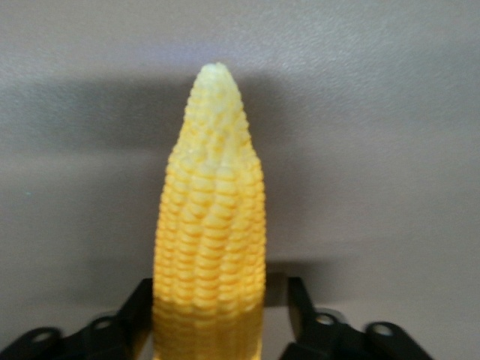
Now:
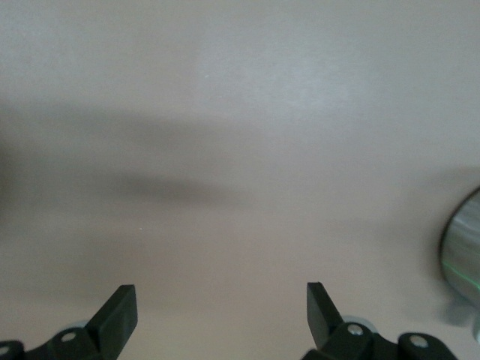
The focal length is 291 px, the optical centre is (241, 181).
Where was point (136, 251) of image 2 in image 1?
out of view
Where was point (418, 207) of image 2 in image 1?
out of view
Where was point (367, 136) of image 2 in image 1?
[460, 208]
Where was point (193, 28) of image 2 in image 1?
out of view
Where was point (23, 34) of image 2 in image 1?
out of view
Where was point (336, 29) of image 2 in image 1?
out of view
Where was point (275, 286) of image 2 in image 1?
out of view
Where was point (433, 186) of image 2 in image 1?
out of view
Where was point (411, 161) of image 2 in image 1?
out of view
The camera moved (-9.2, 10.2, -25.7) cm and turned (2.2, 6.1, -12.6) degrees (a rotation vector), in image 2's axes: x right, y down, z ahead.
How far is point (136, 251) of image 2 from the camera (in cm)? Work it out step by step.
In image 1: out of view, so can't triangulate
Estimated depth ≈ 44.0 cm
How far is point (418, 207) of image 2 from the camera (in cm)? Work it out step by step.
In image 1: out of view, so can't triangulate
Estimated depth ≈ 43.5 cm
